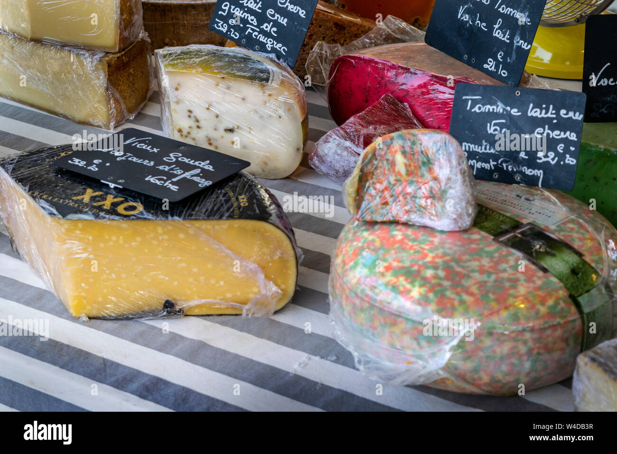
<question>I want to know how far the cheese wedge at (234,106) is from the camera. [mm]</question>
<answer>938</answer>
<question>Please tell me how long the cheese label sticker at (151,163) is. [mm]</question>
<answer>160</answer>
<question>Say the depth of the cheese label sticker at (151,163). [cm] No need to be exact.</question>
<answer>80</answer>
